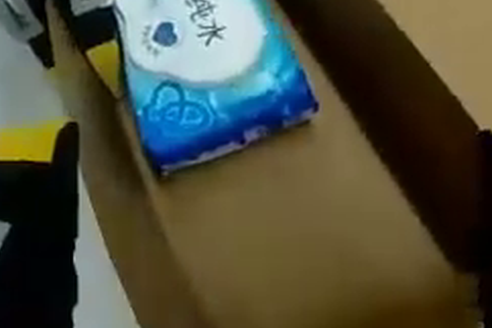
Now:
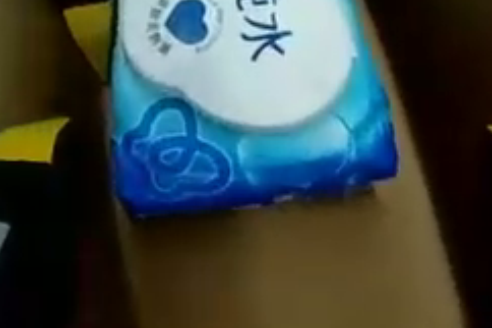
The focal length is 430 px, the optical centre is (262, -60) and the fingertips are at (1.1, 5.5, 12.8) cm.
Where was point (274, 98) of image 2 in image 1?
[222, 65]
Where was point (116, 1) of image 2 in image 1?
[119, 36]
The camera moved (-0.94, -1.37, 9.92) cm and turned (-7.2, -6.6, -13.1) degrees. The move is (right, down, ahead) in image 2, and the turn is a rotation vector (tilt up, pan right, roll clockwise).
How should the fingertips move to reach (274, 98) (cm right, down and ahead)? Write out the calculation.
In image 1: (222, 65)
Lens distortion: small
With the camera's turn undone = (222, 65) rotated by (7.2, 6.6, 13.1) degrees = (251, 2)
Shift in y = 2 - 98 = -96 px
Pixels from centre = 2 - (-60) = 62 px
Depth = (focal length * move down - pixels from centre * move ahead) / shift = (430 * (-1.37) - 62 * 9.92) / (-96) = (-589.1 - 615.04) / (-96) = -1204.14 / (-96) = 12.5 cm
Right of the camera ≈ 0.3 cm
Down from the camera ≈ 4.8 cm
From the fingertips = (right, down, depth) - fingertips = (0.3, 4.8, 12.5) - (1.1, 5.5, 12.8) = (-0.8, -0.7, -0.3) cm
Would closing now pinch that exact spot? yes
